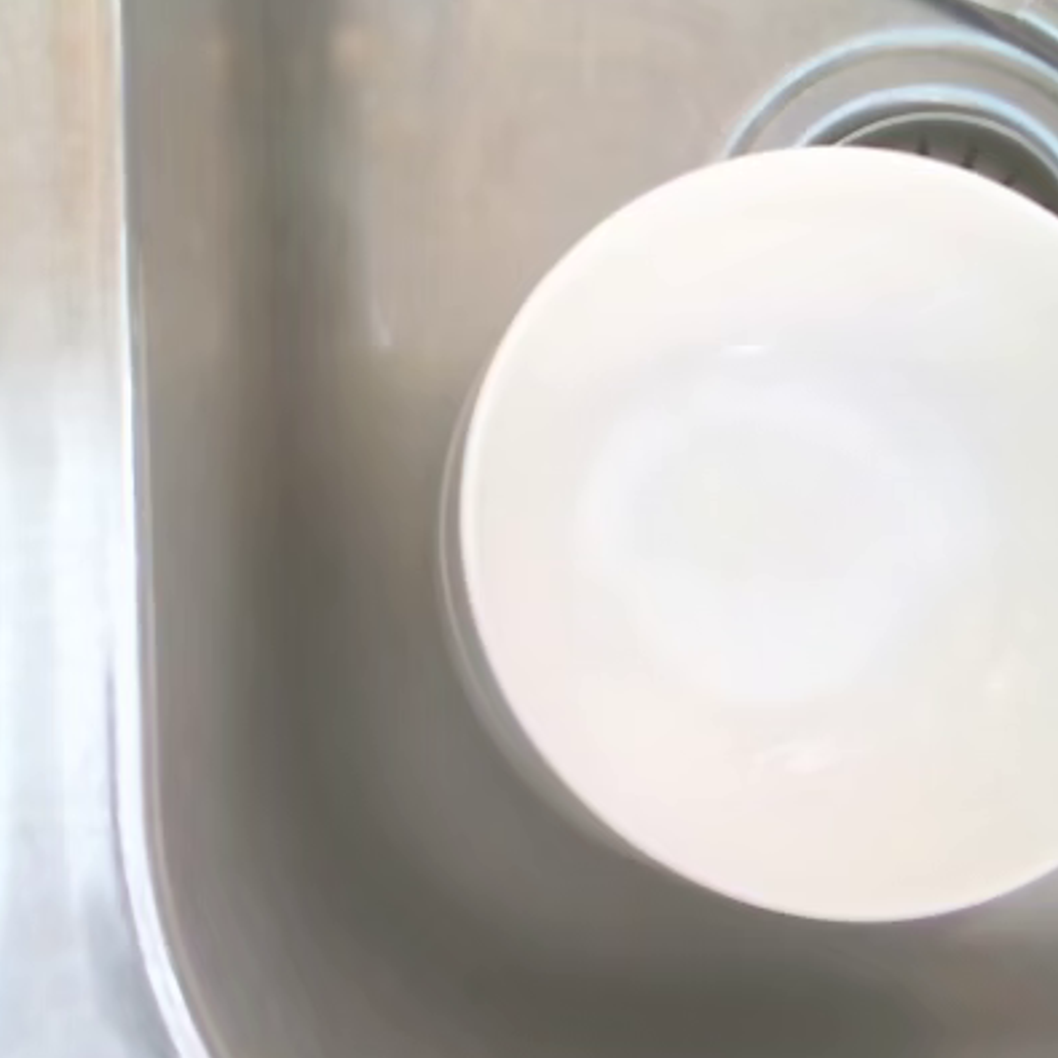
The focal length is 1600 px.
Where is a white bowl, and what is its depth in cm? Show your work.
Position in the image: (834, 529)
Opposite edges: (843, 148), (843, 920)
Apparent size = 920 - 148 = 772 px
Physical size ≈ 14.9 cm
Depth = focal length × physical size / apparent size = 1600 × 14.9 / 772 = 30.9 cm
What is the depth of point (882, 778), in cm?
32.6
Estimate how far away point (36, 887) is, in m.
0.219
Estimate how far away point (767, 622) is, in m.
0.336
